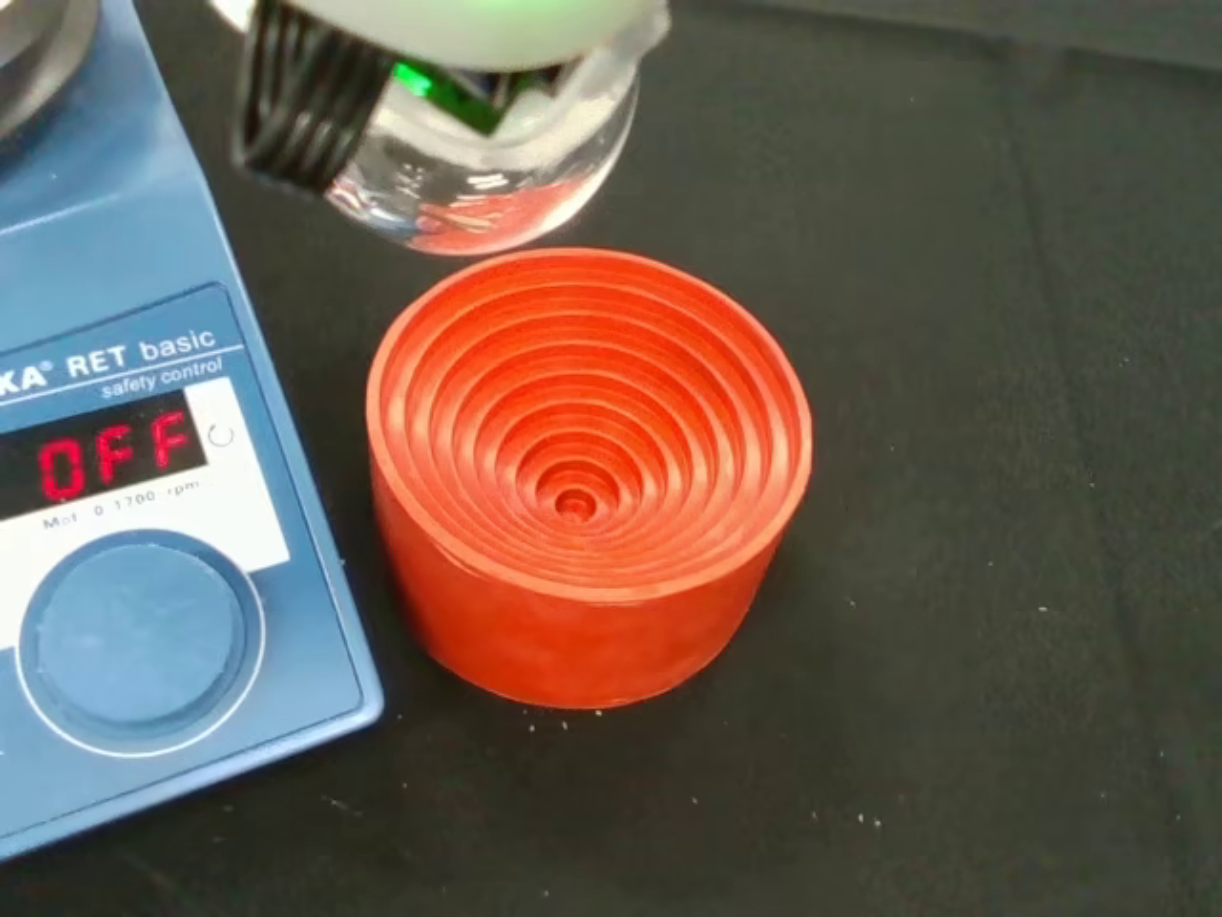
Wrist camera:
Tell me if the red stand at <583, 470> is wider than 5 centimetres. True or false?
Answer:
True.
